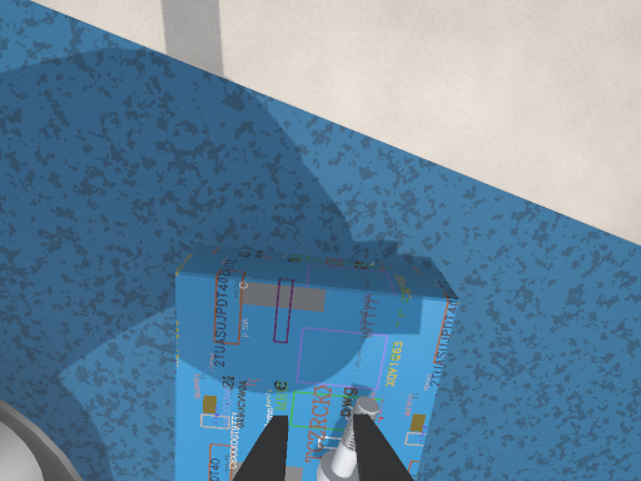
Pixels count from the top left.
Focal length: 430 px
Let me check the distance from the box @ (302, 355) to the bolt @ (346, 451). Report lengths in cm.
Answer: Roughly 3.5 cm.
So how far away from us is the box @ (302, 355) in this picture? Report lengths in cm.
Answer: Depth: 14.1 cm.
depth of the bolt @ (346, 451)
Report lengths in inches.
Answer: Depth: 5.5 in.
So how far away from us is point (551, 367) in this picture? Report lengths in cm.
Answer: Approximately 17.5 cm.
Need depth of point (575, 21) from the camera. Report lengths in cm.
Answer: That's 13.4 cm.
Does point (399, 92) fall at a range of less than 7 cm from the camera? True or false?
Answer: False
